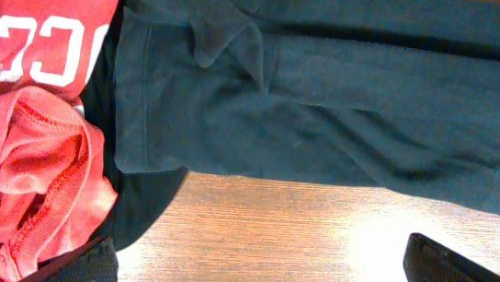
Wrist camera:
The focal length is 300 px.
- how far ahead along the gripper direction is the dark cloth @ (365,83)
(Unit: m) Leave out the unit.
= 0.155
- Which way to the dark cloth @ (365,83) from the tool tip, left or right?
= right
